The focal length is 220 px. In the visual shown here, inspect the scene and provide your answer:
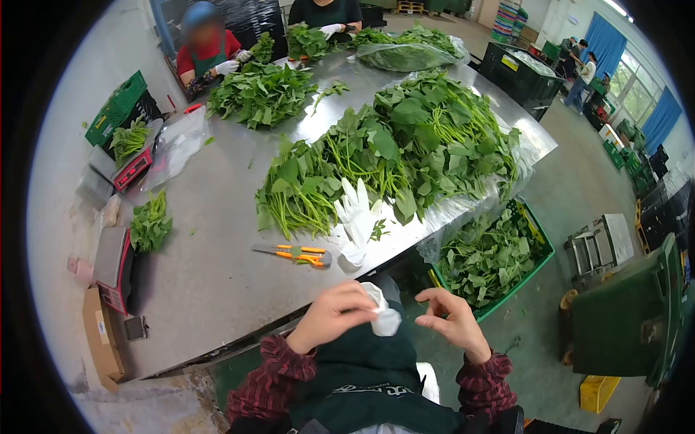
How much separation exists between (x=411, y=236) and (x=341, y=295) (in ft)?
1.033

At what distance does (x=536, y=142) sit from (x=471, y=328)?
35.87 inches

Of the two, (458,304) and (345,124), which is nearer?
(458,304)

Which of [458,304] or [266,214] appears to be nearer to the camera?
[458,304]

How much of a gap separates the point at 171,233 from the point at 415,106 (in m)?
0.859

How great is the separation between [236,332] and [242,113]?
80.0 cm

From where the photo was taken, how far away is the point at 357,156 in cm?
54.3

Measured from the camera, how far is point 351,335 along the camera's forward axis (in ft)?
1.661

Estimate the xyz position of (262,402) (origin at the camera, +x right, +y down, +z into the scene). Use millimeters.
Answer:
(-166, 276, 240)

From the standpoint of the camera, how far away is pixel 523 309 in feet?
4.096

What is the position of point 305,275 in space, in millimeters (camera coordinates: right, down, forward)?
(-145, 110, 499)

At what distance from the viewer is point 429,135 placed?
506mm

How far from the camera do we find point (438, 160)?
0.515 meters

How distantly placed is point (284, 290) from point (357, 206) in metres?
0.269

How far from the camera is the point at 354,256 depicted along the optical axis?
49.0cm

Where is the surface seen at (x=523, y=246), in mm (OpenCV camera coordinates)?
(697, 80, 817)

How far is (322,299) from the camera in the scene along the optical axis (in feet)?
0.915

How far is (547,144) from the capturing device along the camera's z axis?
74.6cm

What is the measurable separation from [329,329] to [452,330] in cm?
17.9

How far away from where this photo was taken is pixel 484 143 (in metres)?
0.506

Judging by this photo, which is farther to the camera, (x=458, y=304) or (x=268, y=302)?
(x=268, y=302)
